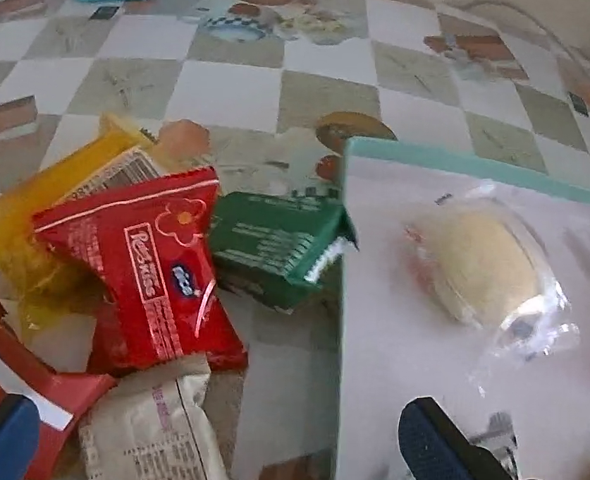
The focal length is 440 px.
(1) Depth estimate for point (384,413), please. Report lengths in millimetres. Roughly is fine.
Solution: 179 millimeters
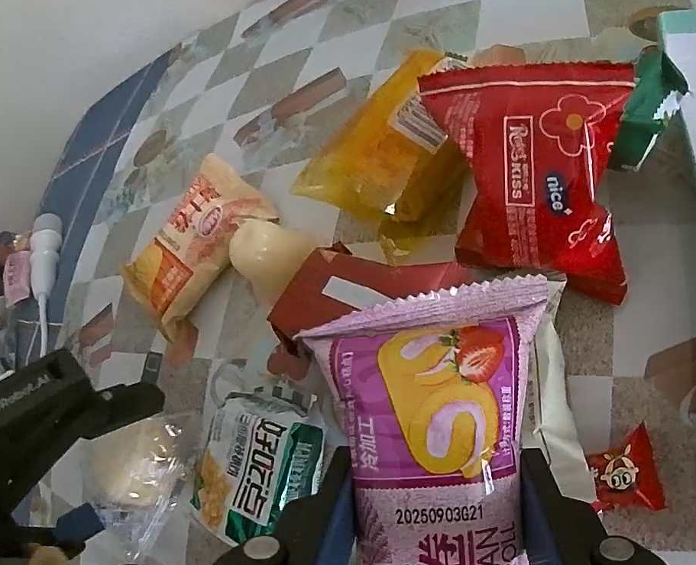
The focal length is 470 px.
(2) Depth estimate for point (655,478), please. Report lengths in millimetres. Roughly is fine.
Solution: 113 millimeters
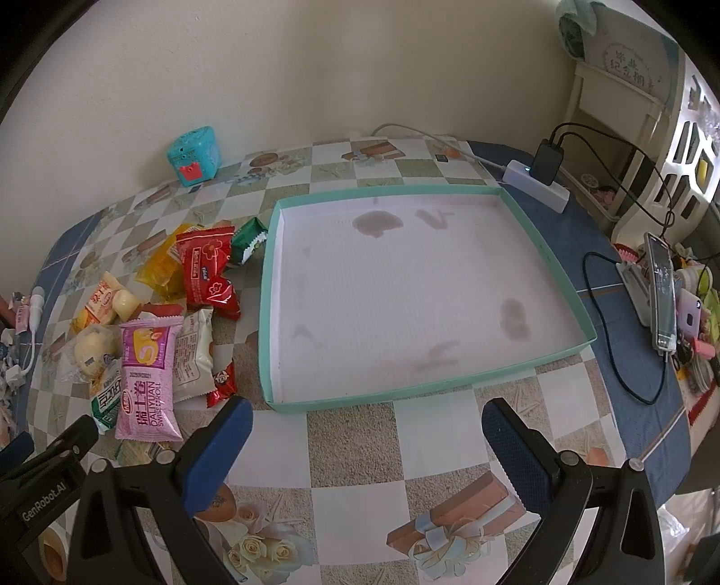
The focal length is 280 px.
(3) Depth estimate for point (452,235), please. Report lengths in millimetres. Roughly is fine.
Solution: 294 millimeters
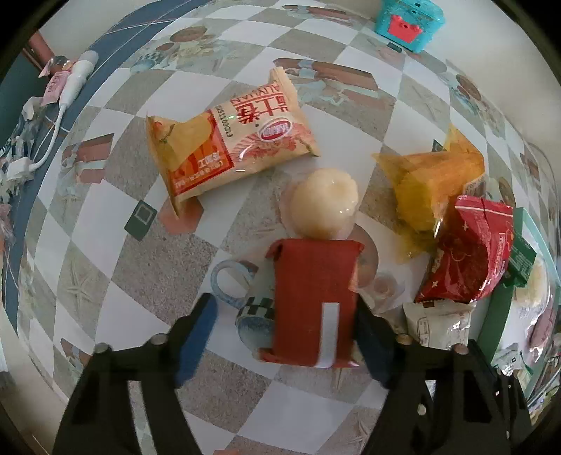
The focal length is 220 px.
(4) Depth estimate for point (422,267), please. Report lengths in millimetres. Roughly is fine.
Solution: 128 millimeters
